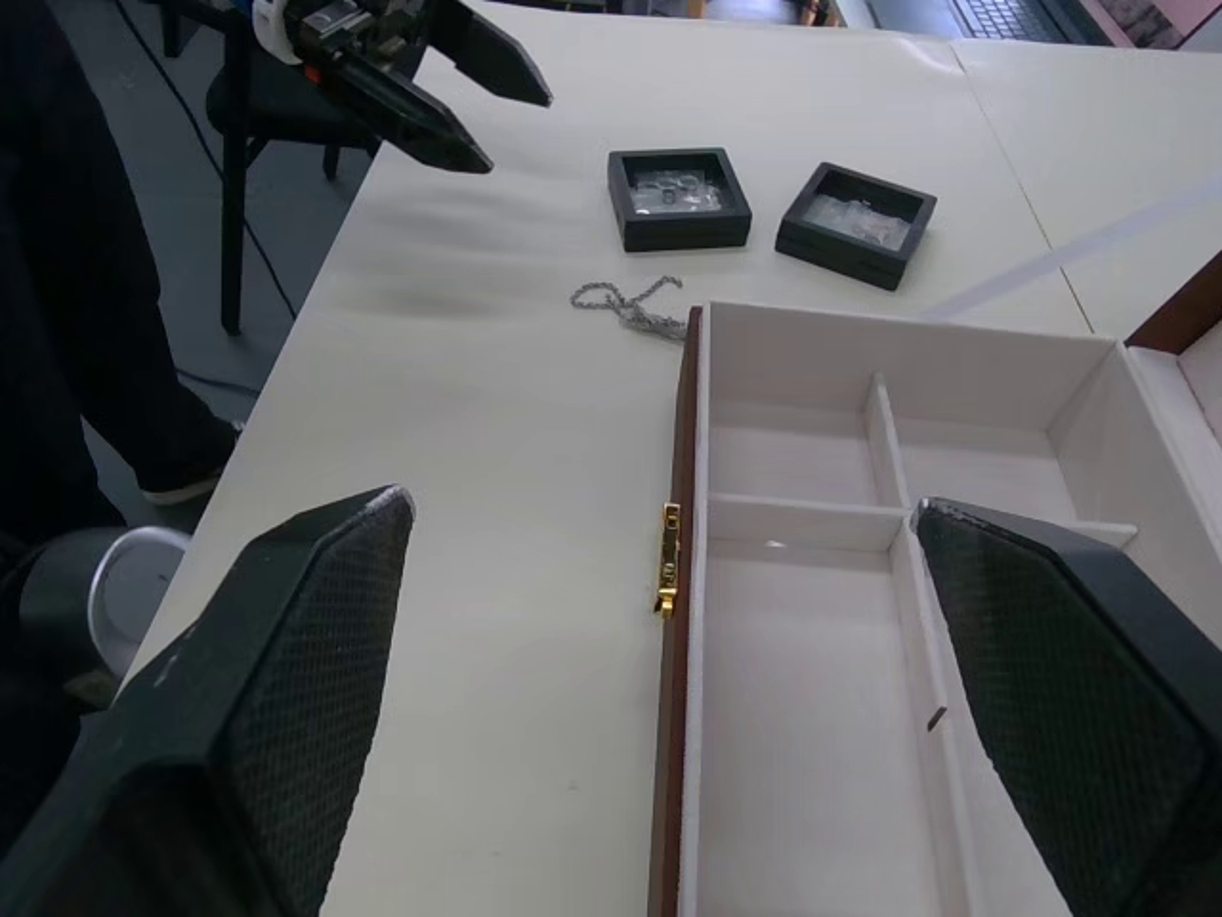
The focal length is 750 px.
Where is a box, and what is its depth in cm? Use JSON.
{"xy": [902, 211], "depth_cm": 41.8}
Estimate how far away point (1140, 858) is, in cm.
6.2
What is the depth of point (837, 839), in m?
0.22
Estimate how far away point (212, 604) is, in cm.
6.7
